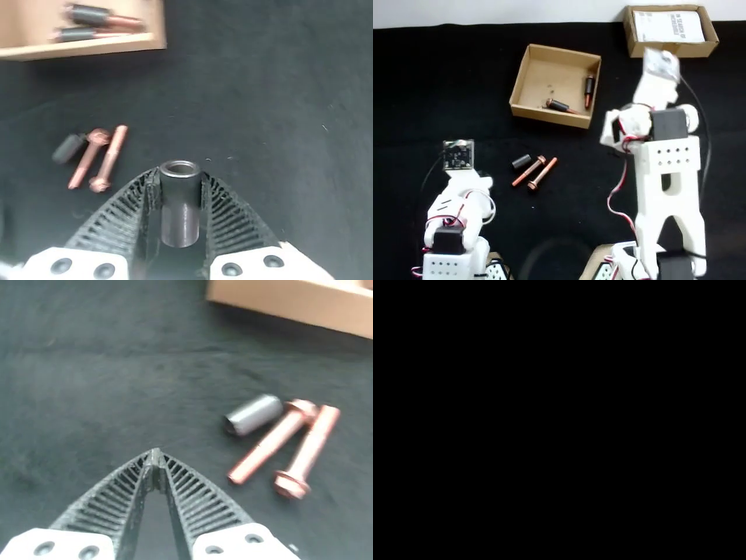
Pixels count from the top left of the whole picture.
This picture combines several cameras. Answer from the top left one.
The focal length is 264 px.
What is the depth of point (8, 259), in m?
0.34
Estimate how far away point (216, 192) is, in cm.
11.6
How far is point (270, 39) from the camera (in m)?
0.25
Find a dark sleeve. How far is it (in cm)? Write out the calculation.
Location: (179, 210)
Edge pixels: (180, 160), (182, 247)
Apparent size = sqrt((182 - 180)^2 + (247 - 160)^2) = 87 px
Physical size ≈ 4.4 cm
Distance = focal length * physical size / apparent size = 264 * 4.4 / 87 = 13.4 cm
